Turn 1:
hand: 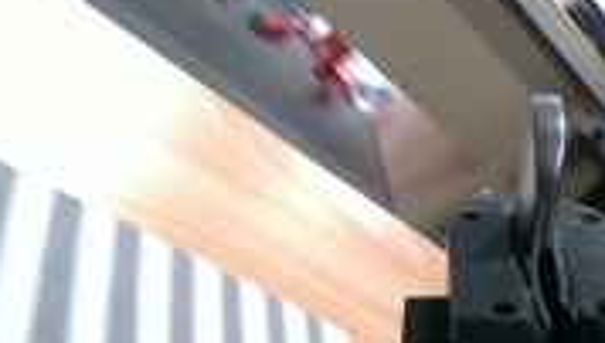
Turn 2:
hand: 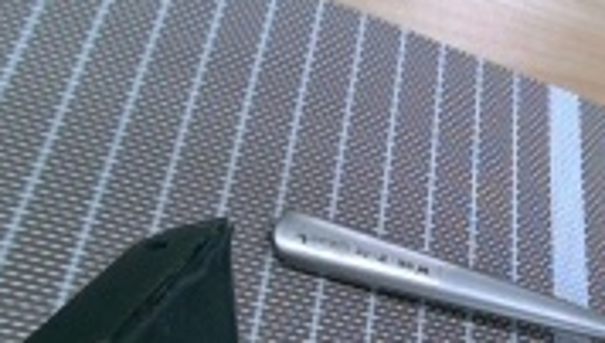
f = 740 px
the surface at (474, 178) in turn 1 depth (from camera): 195 centimetres.
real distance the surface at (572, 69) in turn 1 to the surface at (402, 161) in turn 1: 66 centimetres.
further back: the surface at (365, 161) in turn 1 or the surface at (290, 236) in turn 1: The surface at (365, 161) in turn 1.
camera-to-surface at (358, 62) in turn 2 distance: 21 centimetres.
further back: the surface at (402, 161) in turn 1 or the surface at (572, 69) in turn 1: The surface at (402, 161) in turn 1.
